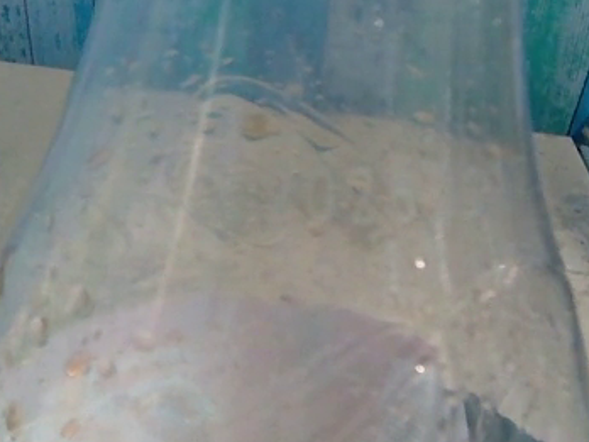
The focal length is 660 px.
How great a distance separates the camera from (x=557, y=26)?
61.4cm

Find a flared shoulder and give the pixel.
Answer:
(253, 302)

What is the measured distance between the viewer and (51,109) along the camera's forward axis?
55.6 cm

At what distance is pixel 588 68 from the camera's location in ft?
2.072

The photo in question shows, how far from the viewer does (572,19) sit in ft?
1.999

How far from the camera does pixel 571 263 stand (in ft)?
1.415

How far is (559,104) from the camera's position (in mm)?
653
